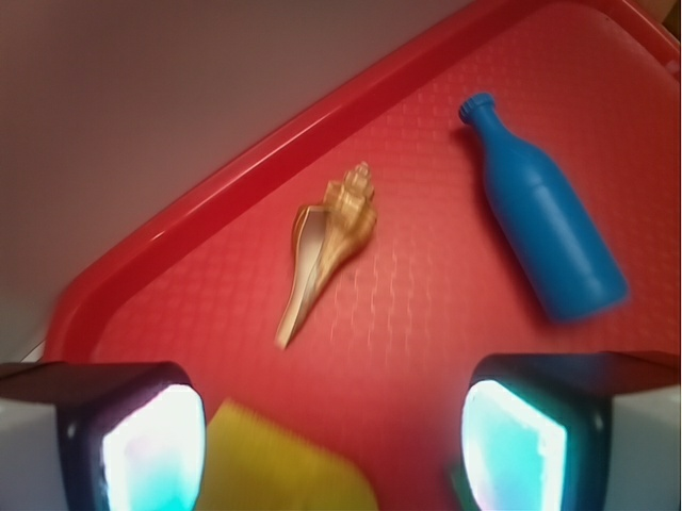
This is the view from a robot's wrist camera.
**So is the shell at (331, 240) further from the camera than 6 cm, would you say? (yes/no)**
Yes

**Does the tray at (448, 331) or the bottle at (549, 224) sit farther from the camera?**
tray

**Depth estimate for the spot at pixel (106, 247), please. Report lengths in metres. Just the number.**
0.167

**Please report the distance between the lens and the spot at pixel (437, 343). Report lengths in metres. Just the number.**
0.158

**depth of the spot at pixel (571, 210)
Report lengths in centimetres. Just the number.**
13.9

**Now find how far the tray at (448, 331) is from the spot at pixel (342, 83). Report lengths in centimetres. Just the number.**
13.8

